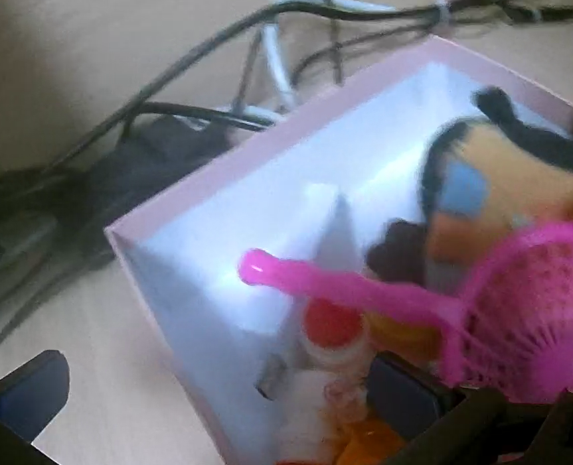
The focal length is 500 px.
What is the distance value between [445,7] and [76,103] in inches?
10.29

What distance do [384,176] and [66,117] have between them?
0.20 metres

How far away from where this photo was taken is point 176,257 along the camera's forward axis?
224 millimetres

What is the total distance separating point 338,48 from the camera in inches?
13.25

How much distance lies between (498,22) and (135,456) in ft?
1.29

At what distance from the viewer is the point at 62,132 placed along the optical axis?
11.65 inches

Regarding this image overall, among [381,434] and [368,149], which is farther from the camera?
[368,149]

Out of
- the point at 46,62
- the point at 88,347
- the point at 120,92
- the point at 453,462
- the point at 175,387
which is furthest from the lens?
the point at 120,92

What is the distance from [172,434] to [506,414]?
15.6 centimetres

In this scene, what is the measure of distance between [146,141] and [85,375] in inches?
5.70

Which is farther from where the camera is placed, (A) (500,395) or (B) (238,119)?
(B) (238,119)

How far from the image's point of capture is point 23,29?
24.7 cm

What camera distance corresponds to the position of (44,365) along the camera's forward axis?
111 millimetres

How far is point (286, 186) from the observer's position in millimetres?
243

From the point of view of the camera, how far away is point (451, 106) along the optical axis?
259 mm

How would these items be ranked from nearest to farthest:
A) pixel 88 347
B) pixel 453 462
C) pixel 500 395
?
1. pixel 453 462
2. pixel 500 395
3. pixel 88 347

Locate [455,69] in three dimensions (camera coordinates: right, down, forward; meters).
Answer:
(0.090, -0.083, 0.240)

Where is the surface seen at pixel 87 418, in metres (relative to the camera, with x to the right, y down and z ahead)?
(-0.094, 0.091, 0.214)

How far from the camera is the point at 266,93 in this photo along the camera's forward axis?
334 mm

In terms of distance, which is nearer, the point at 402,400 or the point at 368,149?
the point at 402,400

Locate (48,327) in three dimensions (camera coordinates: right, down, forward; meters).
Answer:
(-0.133, 0.054, 0.256)

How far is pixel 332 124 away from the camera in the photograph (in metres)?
0.24

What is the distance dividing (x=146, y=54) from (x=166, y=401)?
0.680 feet
